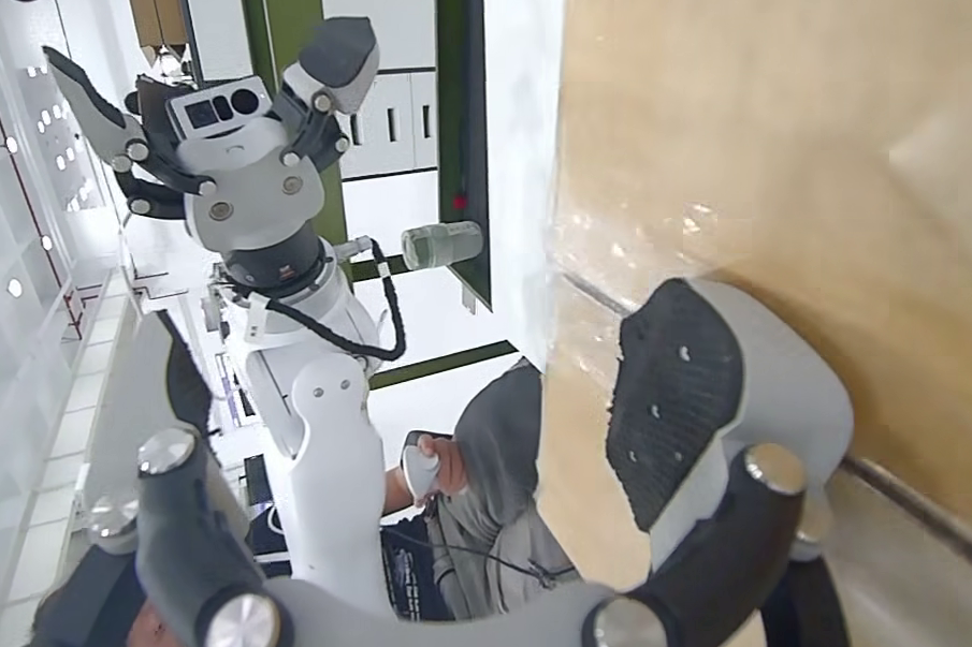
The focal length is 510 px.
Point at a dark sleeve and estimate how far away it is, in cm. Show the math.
Position in the image: (498, 428)
Edge pixels: (493, 502), (500, 377)
Size in the image = √((500 − 493)² + (502 − 377)²) = 125 px
Physical size ≈ 16.6 cm
Depth = focal length × physical size ÷ size in the image = 510 × 16.6 ÷ 125 = 67.7 cm
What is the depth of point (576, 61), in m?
0.12
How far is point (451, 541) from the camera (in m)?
0.78
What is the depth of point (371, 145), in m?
1.71
